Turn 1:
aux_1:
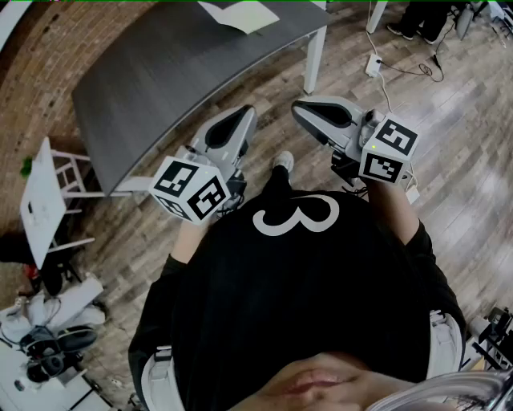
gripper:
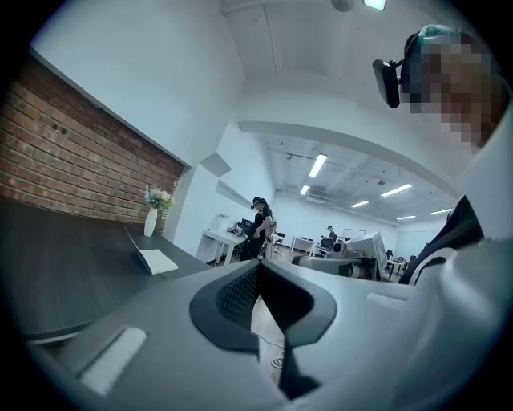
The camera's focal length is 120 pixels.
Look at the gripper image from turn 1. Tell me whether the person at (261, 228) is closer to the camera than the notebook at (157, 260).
no
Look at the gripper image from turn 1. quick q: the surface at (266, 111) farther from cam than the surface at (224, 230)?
no
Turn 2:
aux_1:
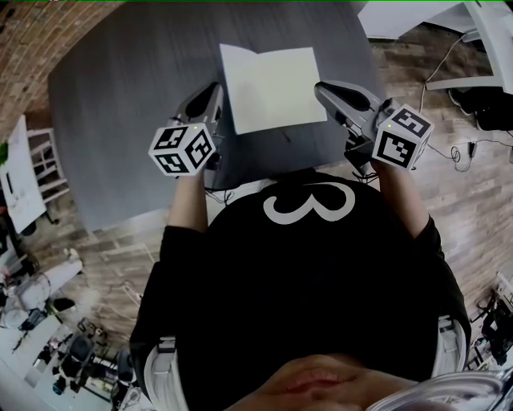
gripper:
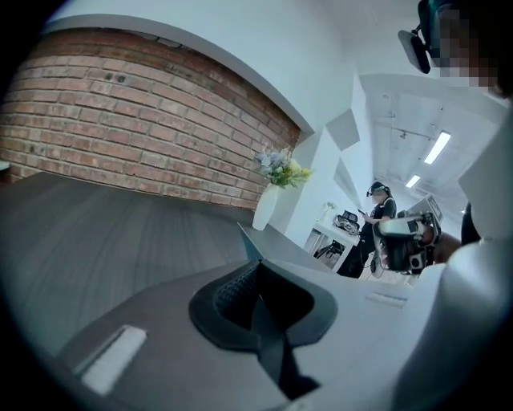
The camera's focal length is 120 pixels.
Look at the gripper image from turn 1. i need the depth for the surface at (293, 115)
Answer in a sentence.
It's 1.14 m away.
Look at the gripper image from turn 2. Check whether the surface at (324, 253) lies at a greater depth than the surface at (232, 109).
yes
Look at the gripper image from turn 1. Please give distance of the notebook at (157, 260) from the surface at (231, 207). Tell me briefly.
Estimated: 2.10 m.
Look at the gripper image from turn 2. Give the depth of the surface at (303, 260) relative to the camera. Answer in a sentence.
Its depth is about 0.40 m.
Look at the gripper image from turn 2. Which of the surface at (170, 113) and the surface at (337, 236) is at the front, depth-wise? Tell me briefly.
the surface at (170, 113)
